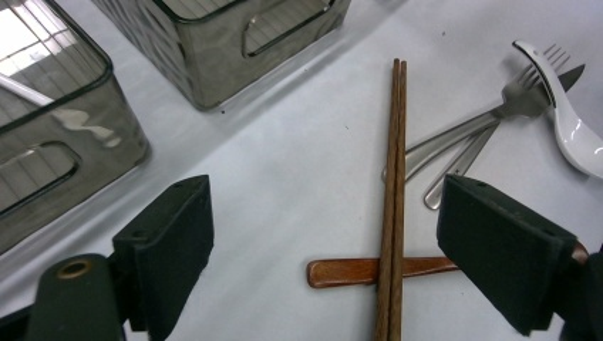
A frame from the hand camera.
estimated depth of the point at (477, 81) (metres) = 0.27
camera range to the chopsticks at (393, 176) (metres) = 0.20
distance from the spoon handle at (356, 272) to the point at (477, 81) (metres) = 0.20
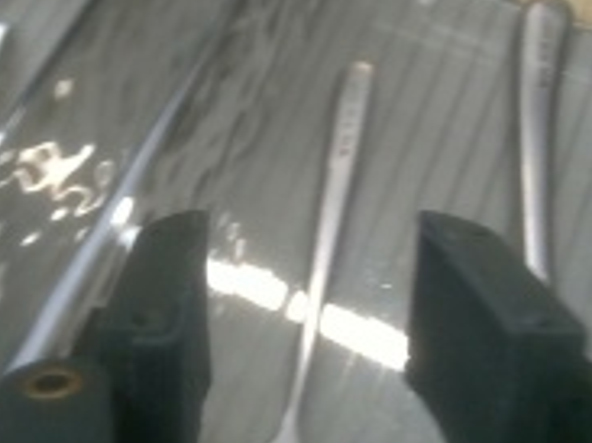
estimated depth of the metal fork at (302, 367) (metres) = 0.22
camera range to the point at (221, 240) (metres) = 0.23
distance from the point at (515, 331) to the metal fork at (302, 367) (metres) = 0.15
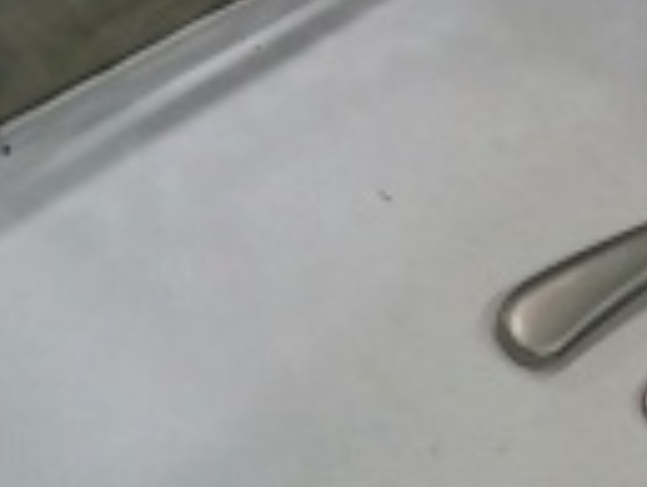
estimated depth of the point at (82, 12) (metres) = 0.24
camera range to the point at (152, 303) (metres) = 0.23
distance from the point at (52, 278) to the point at (589, 358) (metres) = 0.12
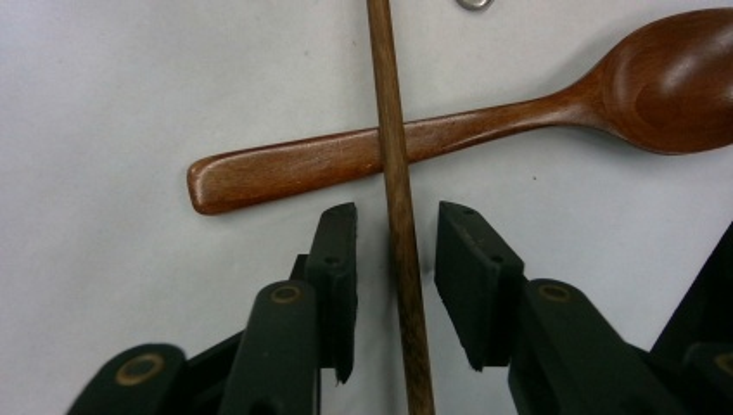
estimated depth of the wooden spoon at (519, 118) (metres) = 0.10
camera range to the brown chopstick at (398, 215) (metres) = 0.09
distance from the wooden spoon at (519, 118) to the point at (455, 308) (metres) = 0.06
